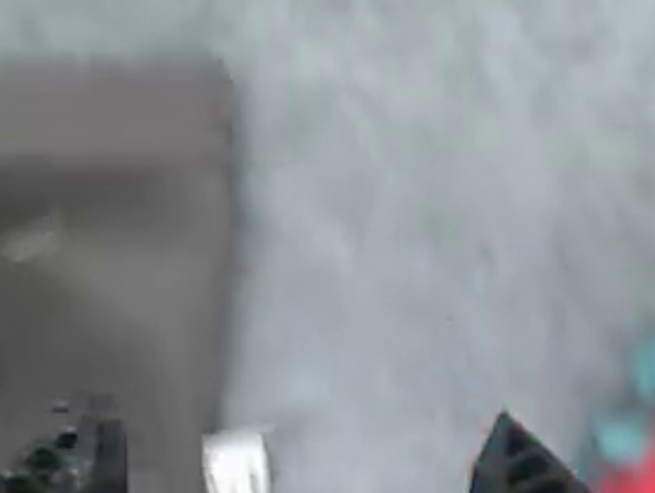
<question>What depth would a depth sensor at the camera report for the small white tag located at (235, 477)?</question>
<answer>The small white tag located at (235, 477) sits about 8.1 inches away.</answer>
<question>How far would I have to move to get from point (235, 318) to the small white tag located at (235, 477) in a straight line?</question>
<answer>Roughly 1.3 inches in a straight line.</answer>
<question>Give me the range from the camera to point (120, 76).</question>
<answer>Looks like 7.4 inches.</answer>
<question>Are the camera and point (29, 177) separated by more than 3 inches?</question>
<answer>yes</answer>
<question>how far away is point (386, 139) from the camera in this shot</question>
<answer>It's 7.8 inches away.</answer>
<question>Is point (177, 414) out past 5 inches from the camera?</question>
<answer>yes</answer>
